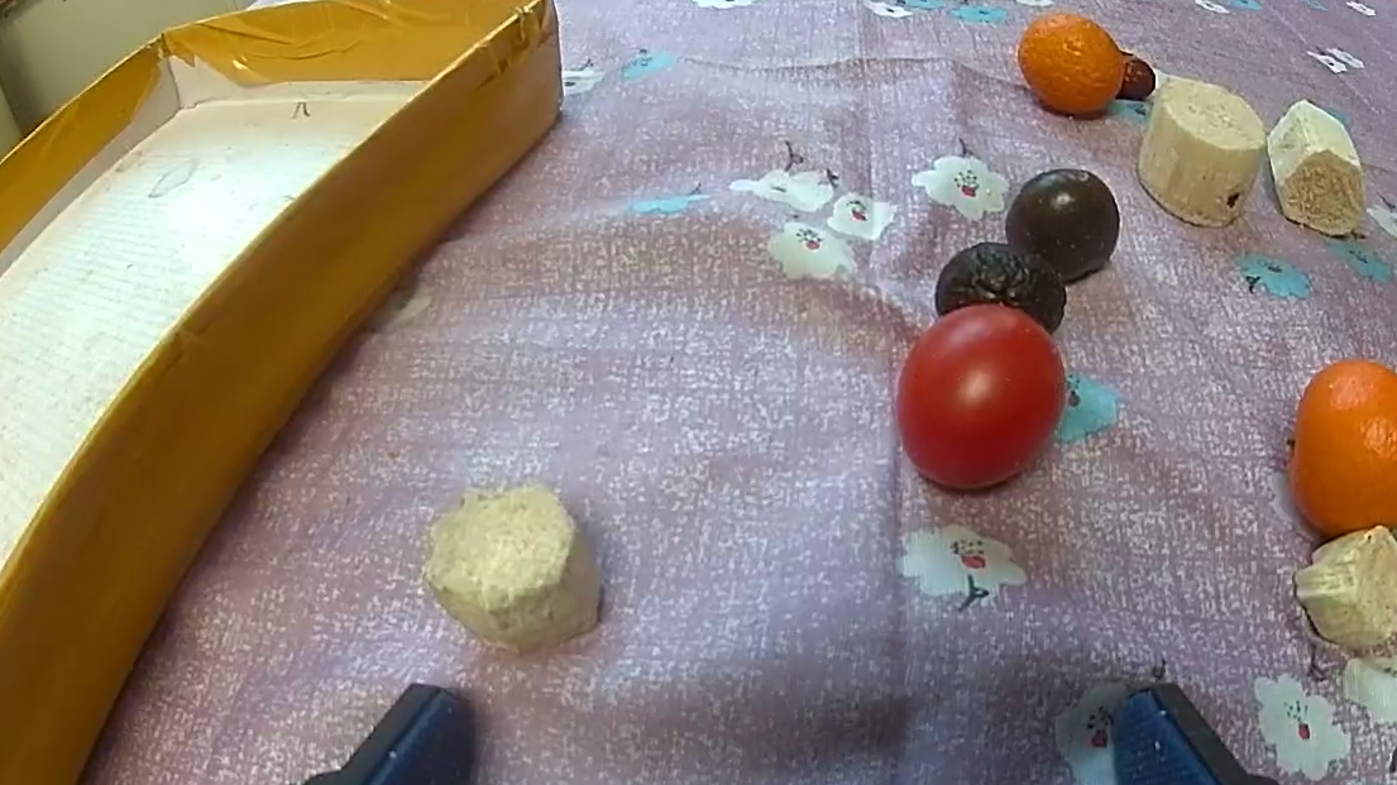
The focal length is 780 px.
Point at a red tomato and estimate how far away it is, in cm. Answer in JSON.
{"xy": [980, 379], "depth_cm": 12.2}
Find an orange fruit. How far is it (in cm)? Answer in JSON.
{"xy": [1359, 425], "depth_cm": 11.3}
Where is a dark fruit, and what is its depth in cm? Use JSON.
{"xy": [1065, 214], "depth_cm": 16.0}
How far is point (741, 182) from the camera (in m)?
0.193
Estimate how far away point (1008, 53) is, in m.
0.249
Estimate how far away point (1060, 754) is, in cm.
10.7
